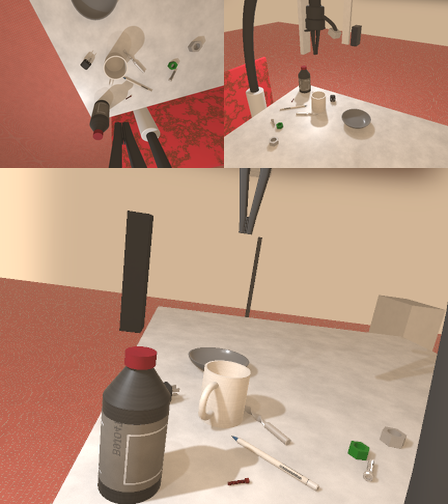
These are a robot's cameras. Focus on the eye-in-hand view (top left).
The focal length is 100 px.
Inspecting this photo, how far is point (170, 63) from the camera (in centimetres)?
36.1

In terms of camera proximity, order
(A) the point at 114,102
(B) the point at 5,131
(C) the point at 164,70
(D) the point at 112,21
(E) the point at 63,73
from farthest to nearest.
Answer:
1. (B) the point at 5,131
2. (E) the point at 63,73
3. (A) the point at 114,102
4. (C) the point at 164,70
5. (D) the point at 112,21

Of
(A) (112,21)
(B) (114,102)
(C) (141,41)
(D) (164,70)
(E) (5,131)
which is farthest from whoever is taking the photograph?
(E) (5,131)

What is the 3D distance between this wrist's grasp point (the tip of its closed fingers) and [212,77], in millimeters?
473

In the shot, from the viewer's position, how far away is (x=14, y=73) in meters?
1.045

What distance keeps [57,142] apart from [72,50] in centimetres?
155.7

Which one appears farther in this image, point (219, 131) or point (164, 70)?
point (219, 131)

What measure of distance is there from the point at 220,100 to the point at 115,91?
0.786 metres

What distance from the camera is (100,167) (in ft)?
5.501

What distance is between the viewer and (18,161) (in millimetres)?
1589

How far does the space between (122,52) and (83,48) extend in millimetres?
132

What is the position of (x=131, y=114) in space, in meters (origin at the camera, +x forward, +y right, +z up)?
(0.865, 0.160, -0.259)

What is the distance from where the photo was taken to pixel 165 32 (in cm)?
33.4

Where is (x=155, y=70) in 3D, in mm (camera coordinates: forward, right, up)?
(383, 163, 51)

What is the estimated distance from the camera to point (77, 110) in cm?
123.3

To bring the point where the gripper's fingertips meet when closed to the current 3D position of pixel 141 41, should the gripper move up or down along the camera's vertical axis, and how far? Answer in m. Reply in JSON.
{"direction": "up", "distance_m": 0.191}

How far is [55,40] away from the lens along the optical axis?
339 millimetres

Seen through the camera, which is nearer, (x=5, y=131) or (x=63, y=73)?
(x=63, y=73)

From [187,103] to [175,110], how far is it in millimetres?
114

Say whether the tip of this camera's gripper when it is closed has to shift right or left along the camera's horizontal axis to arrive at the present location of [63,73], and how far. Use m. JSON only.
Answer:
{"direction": "left", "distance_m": 0.508}

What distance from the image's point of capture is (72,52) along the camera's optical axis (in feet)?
1.160

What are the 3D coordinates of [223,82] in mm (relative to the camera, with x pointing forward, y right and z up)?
(406, 438, 8)

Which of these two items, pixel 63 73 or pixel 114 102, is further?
pixel 63 73

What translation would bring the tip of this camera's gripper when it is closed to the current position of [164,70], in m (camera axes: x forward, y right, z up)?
(0.261, 0.184, 0.101)

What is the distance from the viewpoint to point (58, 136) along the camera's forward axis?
139.5cm

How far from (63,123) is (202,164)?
1.338 m

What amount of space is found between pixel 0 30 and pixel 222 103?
1803 millimetres
